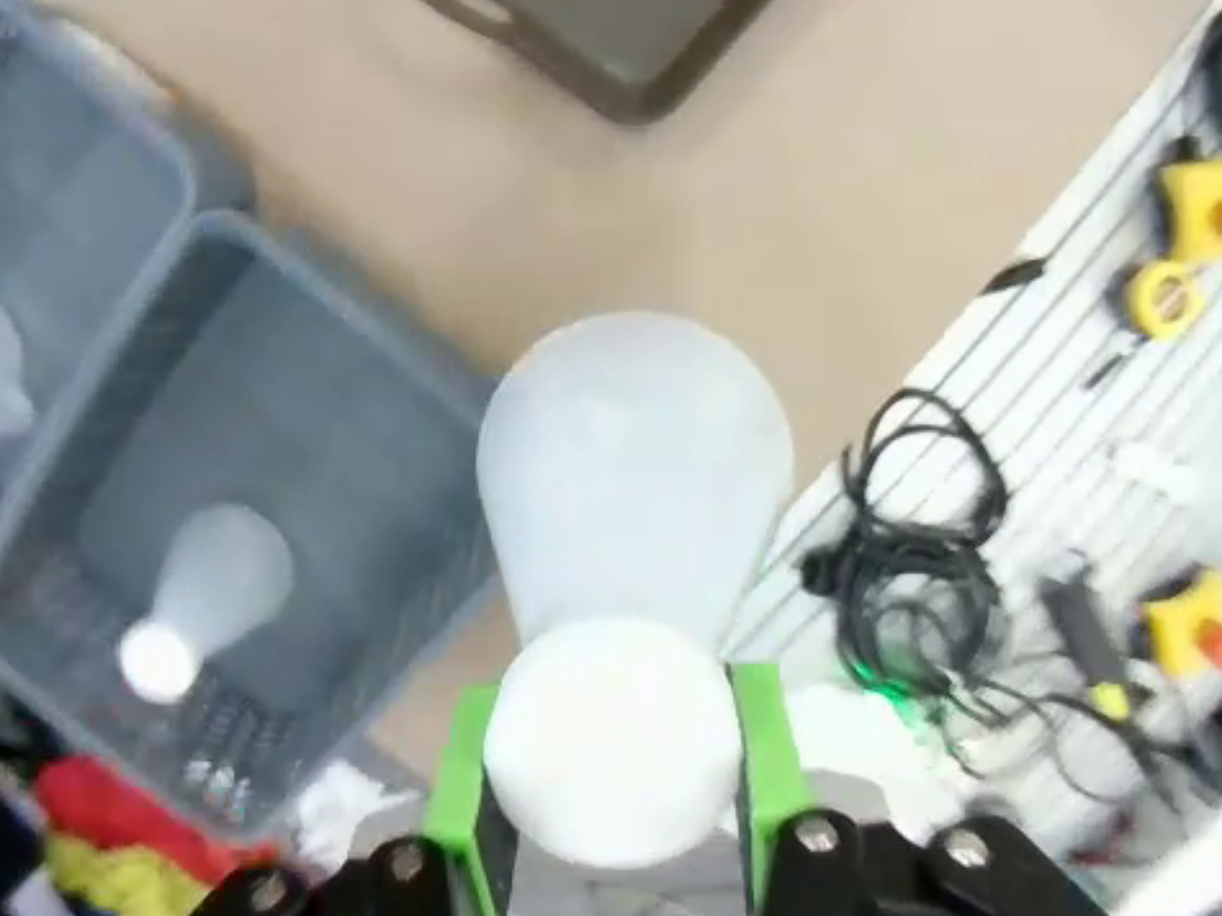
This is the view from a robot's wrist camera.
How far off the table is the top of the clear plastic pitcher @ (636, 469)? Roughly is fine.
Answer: 0.44m
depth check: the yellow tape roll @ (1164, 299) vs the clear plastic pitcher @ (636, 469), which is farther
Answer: the yellow tape roll
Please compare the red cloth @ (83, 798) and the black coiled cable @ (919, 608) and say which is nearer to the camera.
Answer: the black coiled cable
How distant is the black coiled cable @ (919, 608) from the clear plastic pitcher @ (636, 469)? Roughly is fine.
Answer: 0.63m
